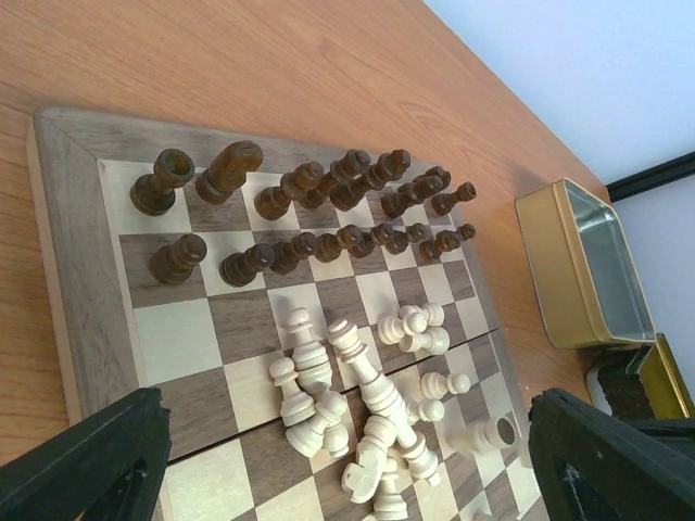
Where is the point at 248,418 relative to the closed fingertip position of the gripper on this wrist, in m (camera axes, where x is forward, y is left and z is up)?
(0.082, 0.042, -0.031)

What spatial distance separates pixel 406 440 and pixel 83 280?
16.5 centimetres

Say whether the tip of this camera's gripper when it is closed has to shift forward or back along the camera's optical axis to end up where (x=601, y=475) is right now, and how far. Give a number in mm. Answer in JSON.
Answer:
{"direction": "back", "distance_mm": 27}

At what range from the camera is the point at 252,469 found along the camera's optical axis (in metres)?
0.17

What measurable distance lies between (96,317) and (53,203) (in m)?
0.04

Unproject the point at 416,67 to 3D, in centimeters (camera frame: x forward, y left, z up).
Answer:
(43.6, -7.5, 20.0)

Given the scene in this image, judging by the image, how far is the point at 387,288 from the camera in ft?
0.86

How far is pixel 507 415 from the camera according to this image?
308 millimetres

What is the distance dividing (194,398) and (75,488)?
104 mm

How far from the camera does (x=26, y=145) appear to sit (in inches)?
6.67

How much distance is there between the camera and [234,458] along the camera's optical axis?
0.17 m

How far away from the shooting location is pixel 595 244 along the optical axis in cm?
58.2

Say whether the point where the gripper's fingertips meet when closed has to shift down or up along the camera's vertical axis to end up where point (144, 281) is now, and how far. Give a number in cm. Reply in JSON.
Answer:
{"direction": "up", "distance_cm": 2.7}

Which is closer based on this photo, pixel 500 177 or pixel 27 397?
pixel 27 397

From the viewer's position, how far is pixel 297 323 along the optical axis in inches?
7.67

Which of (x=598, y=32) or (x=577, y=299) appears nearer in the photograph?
(x=577, y=299)

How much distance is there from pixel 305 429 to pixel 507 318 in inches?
11.17

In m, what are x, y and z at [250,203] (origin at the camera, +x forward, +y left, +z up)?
(0.213, 0.047, 0.029)

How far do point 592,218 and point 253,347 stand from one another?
1.817 ft

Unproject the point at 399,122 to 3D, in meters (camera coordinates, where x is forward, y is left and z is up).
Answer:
(0.380, -0.049, 0.125)

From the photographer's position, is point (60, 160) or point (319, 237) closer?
point (60, 160)

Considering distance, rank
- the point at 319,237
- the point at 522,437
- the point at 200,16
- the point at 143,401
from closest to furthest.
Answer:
the point at 143,401, the point at 319,237, the point at 200,16, the point at 522,437

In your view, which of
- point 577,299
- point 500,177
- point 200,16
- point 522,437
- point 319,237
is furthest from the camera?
point 500,177

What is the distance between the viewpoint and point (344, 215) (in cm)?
25.8

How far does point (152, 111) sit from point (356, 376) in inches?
6.88

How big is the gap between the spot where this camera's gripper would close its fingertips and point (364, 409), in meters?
0.13

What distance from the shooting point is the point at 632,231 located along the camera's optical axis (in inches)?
32.37
